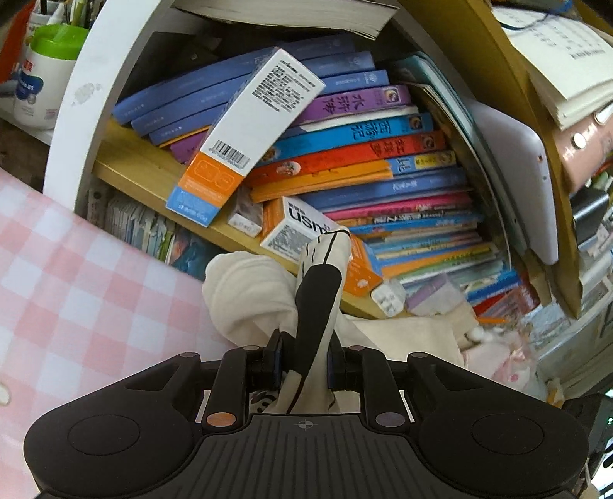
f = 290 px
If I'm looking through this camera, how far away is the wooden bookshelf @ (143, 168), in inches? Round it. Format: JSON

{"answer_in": 8}

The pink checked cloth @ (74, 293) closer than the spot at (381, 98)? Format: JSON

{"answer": true}

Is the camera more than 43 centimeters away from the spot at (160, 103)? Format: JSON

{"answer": false}

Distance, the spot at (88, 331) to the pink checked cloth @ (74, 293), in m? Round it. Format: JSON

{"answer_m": 0.03}

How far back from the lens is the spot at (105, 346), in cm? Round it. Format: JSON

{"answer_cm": 14}

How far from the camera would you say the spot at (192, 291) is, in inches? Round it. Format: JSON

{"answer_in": 9}

